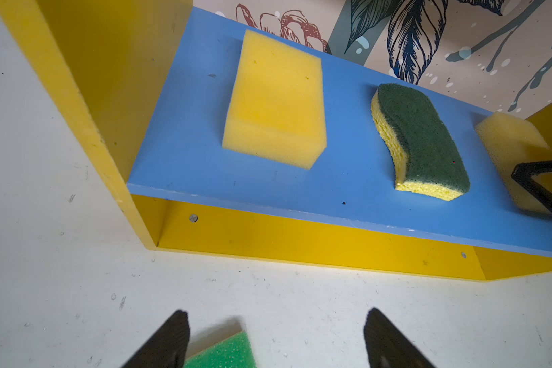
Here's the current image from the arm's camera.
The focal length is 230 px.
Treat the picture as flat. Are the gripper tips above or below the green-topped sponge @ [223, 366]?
Above
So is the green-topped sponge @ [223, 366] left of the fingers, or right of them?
Left
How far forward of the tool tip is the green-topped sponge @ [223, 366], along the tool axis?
2.3 in
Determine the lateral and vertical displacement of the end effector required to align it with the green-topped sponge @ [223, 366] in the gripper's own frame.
Left: 1.9 in, down: 5.7 in
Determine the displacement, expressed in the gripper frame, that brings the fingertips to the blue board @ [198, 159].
Left: 2.0 in, up: 1.3 in, forward: 3.5 in
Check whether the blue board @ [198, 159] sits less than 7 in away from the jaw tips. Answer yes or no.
Yes
